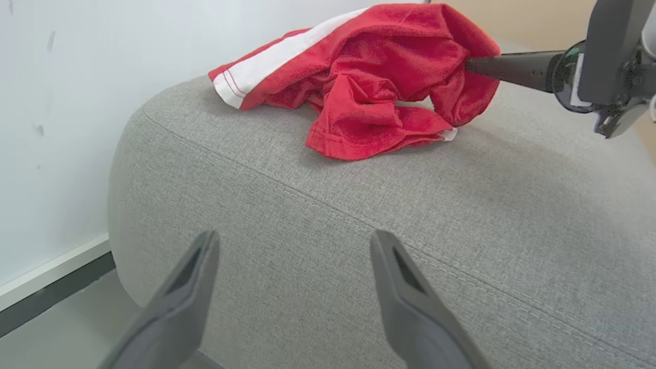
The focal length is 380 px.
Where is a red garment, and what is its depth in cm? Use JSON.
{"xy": [380, 57], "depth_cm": 30.8}
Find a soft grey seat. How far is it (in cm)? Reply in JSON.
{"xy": [529, 210], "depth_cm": 27.8}
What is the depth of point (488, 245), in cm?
25.8
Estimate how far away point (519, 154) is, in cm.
33.4
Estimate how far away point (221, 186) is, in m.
0.306
